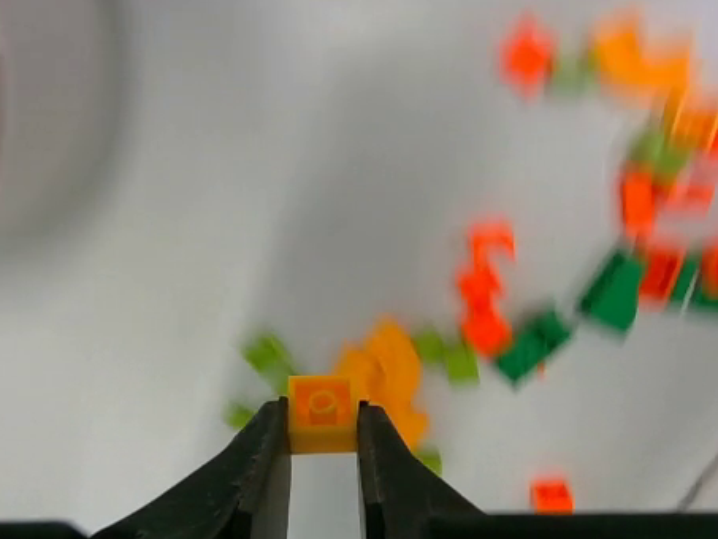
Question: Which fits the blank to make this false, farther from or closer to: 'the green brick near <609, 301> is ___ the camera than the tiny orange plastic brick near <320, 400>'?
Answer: Closer to

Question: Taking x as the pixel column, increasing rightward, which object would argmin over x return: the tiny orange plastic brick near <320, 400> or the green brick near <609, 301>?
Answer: The tiny orange plastic brick

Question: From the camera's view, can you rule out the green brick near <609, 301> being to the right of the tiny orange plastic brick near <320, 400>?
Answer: No

